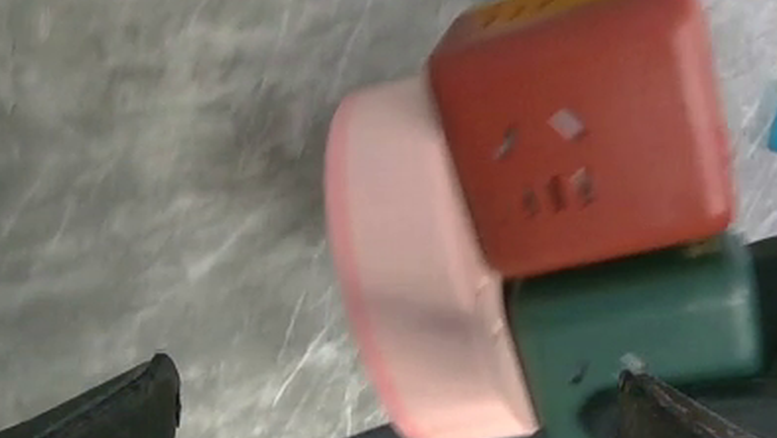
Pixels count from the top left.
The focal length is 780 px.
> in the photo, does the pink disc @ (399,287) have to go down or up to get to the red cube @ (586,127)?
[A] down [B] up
B
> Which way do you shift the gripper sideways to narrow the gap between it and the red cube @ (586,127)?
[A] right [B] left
A
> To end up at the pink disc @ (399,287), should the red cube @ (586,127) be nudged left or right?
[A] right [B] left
B
